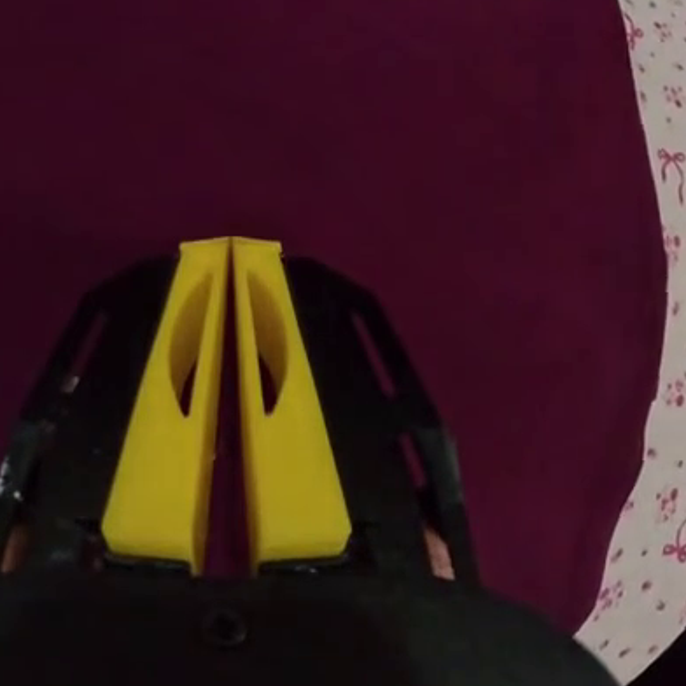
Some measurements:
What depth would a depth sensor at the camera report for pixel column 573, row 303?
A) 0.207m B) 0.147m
A
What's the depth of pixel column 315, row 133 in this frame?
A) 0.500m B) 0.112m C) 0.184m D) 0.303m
C
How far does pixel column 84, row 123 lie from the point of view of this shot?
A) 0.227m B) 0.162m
B
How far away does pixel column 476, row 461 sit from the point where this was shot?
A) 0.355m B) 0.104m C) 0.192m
C
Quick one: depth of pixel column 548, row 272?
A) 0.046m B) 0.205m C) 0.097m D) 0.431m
B
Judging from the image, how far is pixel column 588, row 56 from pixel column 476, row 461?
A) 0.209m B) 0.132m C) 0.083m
A
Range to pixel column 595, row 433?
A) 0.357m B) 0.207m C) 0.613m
B
